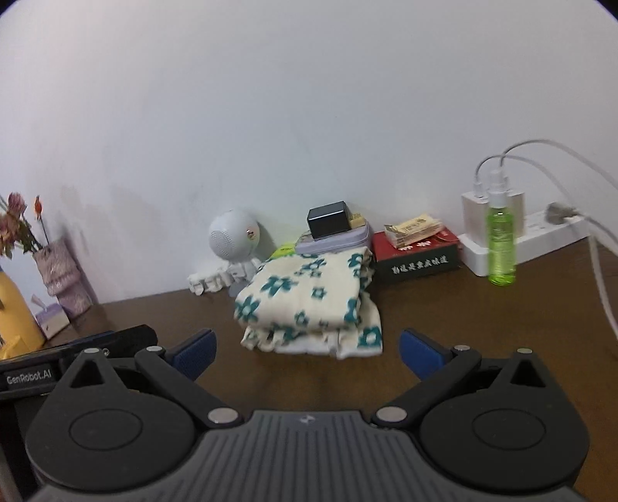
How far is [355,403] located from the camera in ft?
0.667

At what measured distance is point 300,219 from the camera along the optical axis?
0.461 m

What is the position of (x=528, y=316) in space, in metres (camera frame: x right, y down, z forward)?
(0.207, 0.055, 0.211)

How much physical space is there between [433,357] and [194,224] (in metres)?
0.508

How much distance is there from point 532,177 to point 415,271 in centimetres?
24.6

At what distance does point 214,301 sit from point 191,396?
16.68 inches

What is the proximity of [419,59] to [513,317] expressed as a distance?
350 millimetres

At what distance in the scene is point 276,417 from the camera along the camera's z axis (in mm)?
56

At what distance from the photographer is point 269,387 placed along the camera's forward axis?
247mm

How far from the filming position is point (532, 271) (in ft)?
0.863

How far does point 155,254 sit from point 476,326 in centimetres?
60.4

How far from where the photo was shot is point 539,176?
32.1cm

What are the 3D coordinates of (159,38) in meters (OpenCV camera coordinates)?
(-0.287, -0.422, 0.384)

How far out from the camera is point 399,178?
395 mm

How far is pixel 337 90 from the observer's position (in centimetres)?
36.7

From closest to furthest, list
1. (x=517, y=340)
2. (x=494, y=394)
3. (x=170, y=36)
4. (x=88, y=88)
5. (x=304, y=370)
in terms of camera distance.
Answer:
(x=494, y=394) → (x=517, y=340) → (x=304, y=370) → (x=170, y=36) → (x=88, y=88)

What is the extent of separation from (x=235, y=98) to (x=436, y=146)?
0.319 m

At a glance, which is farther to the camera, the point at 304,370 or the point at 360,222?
the point at 360,222

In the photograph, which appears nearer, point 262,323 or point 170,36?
point 262,323

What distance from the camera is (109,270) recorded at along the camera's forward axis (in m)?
0.649

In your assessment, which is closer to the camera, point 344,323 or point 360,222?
point 344,323

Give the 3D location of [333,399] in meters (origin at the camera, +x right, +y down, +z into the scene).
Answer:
(0.020, 0.115, 0.214)

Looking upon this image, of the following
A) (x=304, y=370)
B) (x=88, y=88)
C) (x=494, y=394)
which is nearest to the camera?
(x=494, y=394)
